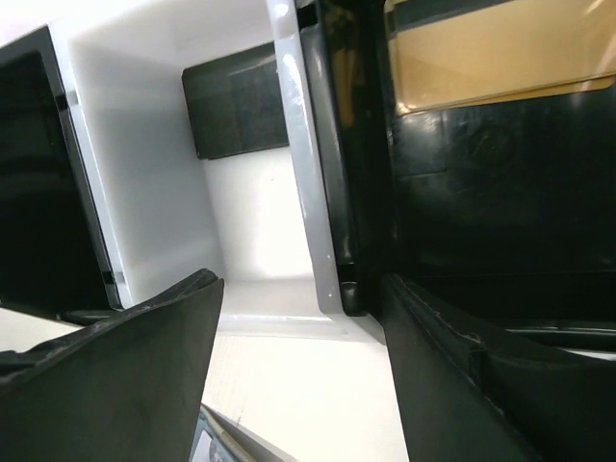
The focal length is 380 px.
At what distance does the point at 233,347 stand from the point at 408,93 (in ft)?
0.694

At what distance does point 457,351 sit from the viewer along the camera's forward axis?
73 mm

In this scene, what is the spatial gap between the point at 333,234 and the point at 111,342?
85 millimetres

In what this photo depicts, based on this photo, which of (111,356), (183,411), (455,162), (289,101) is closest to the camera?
(111,356)

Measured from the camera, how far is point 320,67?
12.6cm

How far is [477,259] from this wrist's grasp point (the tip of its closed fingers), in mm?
95

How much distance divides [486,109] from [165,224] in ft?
0.590

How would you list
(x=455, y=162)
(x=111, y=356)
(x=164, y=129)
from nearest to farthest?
1. (x=111, y=356)
2. (x=455, y=162)
3. (x=164, y=129)

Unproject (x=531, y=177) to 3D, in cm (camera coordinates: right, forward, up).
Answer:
(10.2, 16.9, 2.3)

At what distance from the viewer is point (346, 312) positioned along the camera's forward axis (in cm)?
14.3

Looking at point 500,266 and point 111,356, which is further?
point 500,266

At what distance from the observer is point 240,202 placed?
0.246 m

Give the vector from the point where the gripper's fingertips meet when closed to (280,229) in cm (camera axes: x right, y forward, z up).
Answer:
(-1.3, 9.0, 1.8)

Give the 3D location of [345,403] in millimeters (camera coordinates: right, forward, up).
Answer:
(27, 255, -119)

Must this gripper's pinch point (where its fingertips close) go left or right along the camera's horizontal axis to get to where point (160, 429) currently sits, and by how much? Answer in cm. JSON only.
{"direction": "left", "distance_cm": 3.1}

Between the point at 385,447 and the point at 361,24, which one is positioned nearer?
the point at 361,24

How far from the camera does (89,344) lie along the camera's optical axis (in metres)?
0.070

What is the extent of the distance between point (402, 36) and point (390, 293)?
0.399 feet

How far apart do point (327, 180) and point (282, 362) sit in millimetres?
175

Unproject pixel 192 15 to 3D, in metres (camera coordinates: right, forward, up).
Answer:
(-0.052, 0.174, 0.099)

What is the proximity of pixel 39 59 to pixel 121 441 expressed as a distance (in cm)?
19.0

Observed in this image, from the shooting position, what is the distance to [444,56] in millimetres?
171

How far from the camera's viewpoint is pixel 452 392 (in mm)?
75

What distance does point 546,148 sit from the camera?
0.165 metres

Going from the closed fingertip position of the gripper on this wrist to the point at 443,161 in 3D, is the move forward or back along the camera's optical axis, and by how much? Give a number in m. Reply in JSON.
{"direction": "forward", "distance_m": 0.031}

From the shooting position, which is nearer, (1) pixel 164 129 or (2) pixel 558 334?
(2) pixel 558 334

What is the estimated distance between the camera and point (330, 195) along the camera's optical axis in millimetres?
136
